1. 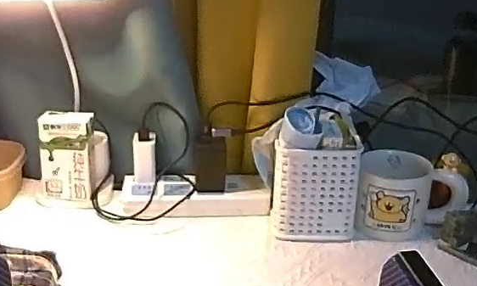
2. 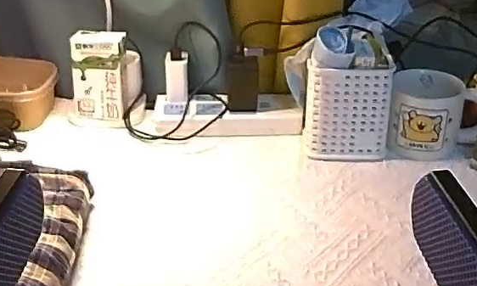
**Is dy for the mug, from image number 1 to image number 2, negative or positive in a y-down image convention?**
negative

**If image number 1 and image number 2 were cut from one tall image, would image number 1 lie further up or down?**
up

